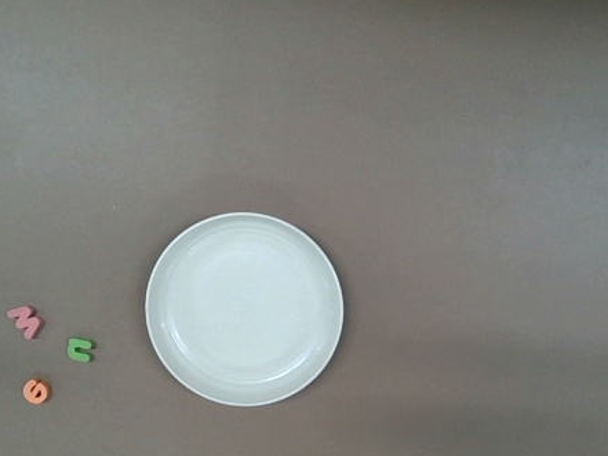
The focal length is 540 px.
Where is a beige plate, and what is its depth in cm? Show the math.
Position in the image: (244, 310)
Edges: (145, 309), (343, 309)
Apparent size = 343 - 145 = 198 px
True size ≈ 20.0 cm
Depth = focal length · true size / apparent size = 540 · 20.0 / 198 = 54.5 cm
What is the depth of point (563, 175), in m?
0.536
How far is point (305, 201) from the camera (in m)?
0.542
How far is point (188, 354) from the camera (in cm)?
56.3
